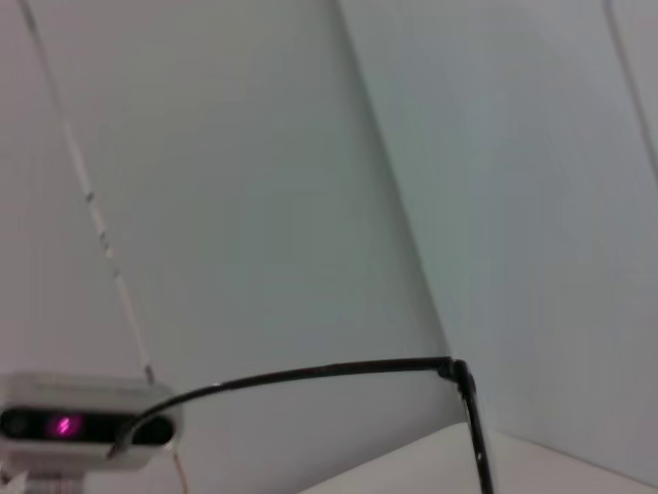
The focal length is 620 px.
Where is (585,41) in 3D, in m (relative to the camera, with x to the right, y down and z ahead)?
(0.202, -0.168, 0.510)

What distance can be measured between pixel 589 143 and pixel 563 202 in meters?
0.067

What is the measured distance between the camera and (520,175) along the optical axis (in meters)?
0.630

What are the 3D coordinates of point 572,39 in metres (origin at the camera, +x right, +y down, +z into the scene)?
(0.196, -0.174, 0.522)

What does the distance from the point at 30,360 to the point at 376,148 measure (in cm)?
48.2

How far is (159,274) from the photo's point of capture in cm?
71.3

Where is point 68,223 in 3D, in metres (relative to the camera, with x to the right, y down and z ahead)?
(-0.288, -0.027, 0.676)

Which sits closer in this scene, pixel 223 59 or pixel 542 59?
pixel 542 59

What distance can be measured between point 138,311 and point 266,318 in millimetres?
151

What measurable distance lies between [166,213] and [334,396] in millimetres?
312

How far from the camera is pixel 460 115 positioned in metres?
0.696

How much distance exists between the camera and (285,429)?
2.544 feet

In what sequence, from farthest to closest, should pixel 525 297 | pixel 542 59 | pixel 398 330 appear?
pixel 398 330 > pixel 525 297 > pixel 542 59

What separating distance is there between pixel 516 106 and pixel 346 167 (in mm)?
261

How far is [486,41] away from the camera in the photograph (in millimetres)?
620

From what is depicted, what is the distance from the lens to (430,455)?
2.596 feet

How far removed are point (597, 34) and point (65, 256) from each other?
558 millimetres

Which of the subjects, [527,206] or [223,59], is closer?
[527,206]

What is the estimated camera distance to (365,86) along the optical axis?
32.53 inches

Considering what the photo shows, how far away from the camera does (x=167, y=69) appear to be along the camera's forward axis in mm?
717

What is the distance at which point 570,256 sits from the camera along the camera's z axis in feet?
1.962

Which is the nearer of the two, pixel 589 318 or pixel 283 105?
pixel 589 318

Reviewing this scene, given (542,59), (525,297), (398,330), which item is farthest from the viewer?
(398,330)
